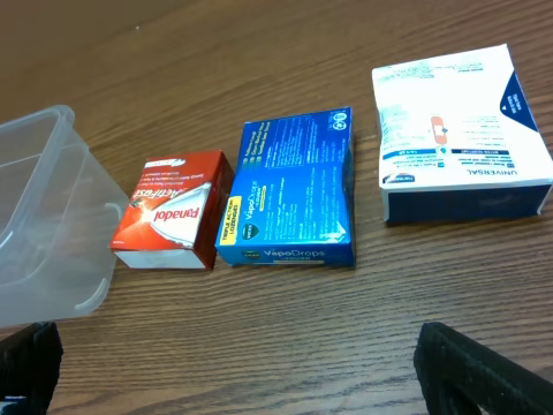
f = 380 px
**Question:** Pushing the red box at (171, 220) from its right side in the image, would it travel toward the edge or the middle of the photo?
**Answer:** The edge.

**Question:** Sorting the image centre and the red box at (171, 220) by x ascending, which comes first, the centre or the object?
**Answer:** The object.

